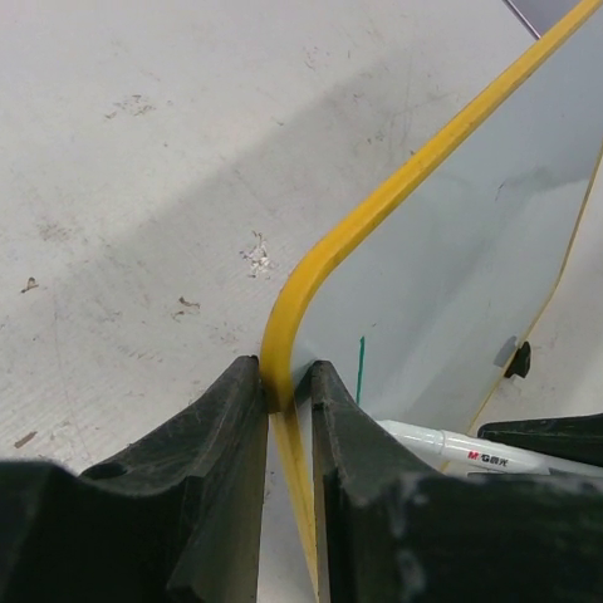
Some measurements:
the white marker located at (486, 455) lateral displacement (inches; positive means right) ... 2.8
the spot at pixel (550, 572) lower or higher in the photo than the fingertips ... lower
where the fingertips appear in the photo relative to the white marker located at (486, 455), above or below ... above
